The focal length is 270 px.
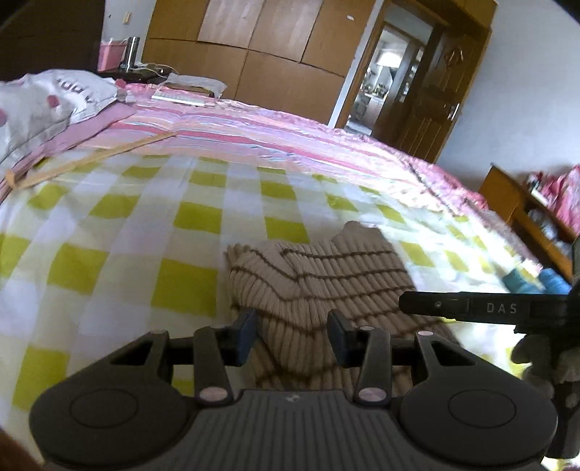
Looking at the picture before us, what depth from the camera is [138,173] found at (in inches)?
14.03

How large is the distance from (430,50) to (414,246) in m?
3.370

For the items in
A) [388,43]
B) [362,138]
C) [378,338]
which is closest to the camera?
[378,338]

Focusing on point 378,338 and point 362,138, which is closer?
point 378,338

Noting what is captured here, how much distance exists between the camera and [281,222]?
0.360m

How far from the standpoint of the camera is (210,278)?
24.1 cm

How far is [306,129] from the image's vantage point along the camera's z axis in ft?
2.965

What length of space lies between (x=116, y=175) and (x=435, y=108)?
295.7cm

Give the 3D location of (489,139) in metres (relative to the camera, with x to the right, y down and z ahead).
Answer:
(1.760, -1.001, 1.790)

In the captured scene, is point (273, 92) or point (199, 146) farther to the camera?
point (273, 92)

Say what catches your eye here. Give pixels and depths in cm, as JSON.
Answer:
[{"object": "wooden wardrobe", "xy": [271, 48], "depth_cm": 167.3}, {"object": "open door", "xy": [432, 101], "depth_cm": 229.9}, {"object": "pink striped quilt", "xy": [271, 126], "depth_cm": 80.8}, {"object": "green-and-white checked sheet", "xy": [145, 217], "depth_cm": 27.5}, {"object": "low wooden shelf", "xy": [518, 207], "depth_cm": 122.9}]

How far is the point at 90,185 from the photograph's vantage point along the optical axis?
293 mm

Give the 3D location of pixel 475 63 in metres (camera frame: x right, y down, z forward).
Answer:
(1.741, -1.794, 1.655)

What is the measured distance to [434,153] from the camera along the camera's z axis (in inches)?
91.33

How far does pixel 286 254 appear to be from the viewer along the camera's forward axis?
240 millimetres

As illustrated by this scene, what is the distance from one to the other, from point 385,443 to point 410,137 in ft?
10.608

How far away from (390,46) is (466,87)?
2.519m

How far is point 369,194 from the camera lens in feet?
1.855
